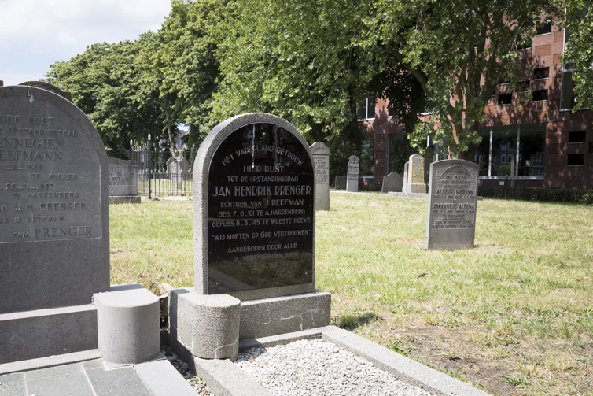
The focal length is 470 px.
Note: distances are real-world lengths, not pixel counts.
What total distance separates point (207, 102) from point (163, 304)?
95.0 feet

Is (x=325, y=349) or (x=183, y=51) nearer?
(x=325, y=349)

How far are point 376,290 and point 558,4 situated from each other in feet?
53.2

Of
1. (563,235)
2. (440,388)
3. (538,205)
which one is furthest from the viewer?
(538,205)

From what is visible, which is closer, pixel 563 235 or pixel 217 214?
pixel 217 214

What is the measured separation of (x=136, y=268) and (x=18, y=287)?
2815 millimetres

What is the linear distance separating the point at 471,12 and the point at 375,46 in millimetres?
3785

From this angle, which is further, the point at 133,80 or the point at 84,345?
the point at 133,80

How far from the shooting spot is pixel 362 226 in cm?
1206

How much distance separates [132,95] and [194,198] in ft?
135

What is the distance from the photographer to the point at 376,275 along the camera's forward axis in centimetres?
673

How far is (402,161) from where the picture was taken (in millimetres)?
36052

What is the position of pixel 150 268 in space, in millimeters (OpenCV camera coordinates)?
(-2098, 1008, 6703)

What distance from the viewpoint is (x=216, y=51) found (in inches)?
1098

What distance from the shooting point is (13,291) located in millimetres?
3783

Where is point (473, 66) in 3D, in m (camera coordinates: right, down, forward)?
(7.15, -5.29, 19.47)

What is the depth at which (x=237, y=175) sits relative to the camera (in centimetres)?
419

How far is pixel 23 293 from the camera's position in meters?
3.83

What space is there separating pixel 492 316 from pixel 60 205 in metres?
4.44

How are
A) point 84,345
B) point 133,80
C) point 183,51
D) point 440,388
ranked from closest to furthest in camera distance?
1. point 440,388
2. point 84,345
3. point 183,51
4. point 133,80

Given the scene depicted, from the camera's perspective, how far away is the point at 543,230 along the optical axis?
12.0 meters

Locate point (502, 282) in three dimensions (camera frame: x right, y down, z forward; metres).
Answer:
(2.86, 1.17, 6.60)

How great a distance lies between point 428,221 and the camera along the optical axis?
9.13 m
